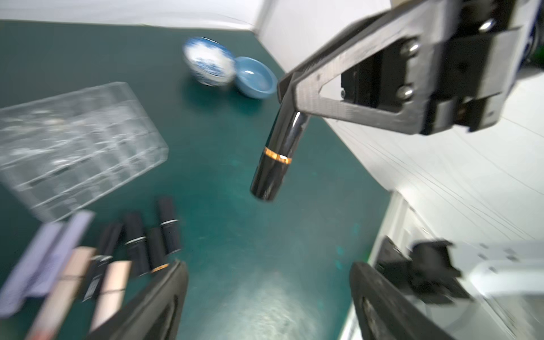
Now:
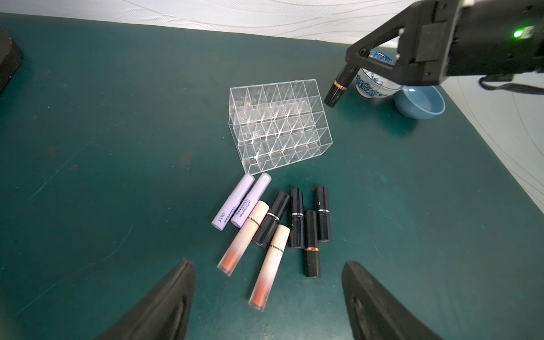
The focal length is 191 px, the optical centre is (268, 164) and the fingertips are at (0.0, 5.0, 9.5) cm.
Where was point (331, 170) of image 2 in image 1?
[177, 174]
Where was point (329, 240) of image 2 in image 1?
[181, 248]
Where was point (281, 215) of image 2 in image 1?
[114, 249]
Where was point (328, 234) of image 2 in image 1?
[177, 243]
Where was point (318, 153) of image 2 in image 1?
[159, 159]
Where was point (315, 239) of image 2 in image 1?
[161, 256]
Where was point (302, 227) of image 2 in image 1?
[143, 251]
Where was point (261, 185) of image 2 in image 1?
[76, 228]
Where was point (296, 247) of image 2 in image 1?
[141, 275]
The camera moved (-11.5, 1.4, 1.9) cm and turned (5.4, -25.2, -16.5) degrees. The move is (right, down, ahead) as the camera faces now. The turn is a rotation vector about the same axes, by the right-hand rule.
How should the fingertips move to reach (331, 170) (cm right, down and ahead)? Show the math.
Same point in image 1: (177, 174)
Lens distortion: small
Corrected for the turn = (177, 174) rotated by (-5.4, 25.2, 16.5) degrees = (264, 178)
Shift in x = 264 − 331 = -67 px
Pixels from centre = 264 − 268 = -4 px
Depth = (focal length × move right − pixels from centre × move ahead) ÷ shift = (191 × (-11.5) − (-4) × 1.9) ÷ (-67) = (-2196.5 − (-7.6)) ÷ (-67) = -2188.9 ÷ (-67) = 32.7 cm
Right of the camera = (x − centre x) × depth ÷ focal length = (331 − 268) × 32.7 ÷ 191 = 10.8 cm
Down from the camera = (y − centre y) × depth ÷ focal length = (170 − 164) × 32.7 ÷ 191 = 1.0 cm
From the fingertips = (right, down, depth) − fingertips = (10.8, 1.0, 32.7) − (0.0, 5.0, 9.5) = (10.8, -4.0, 23.2) cm
Between the fingers? no
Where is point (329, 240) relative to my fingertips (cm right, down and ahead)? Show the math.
Same point in image 1: (181, 248)
Lens distortion: small
Corrected for the turn = (181, 248) rotated by (-5.4, 25.2, 16.5) degrees = (247, 244)
Shift in x = 247 − 329 = -82 px
Pixels from centre = 247 − 268 = -21 px
Depth = (focal length × move right − pixels from centre × move ahead) ÷ shift = (191 × (-11.5) − (-21) × 1.9) ÷ (-82) = (-2196.5 − (-39.9)) ÷ (-82) = -2156.6 ÷ (-82) = 26.3 cm
Right of the camera ≈ 8.4 cm
Down from the camera ≈ 9.9 cm
From the fingertips = (right, down, depth) − fingertips = (8.4, 9.9, 26.3) − (0.0, 5.0, 9.5) = (8.4, 4.9, 16.8) cm
Between the fingers? no
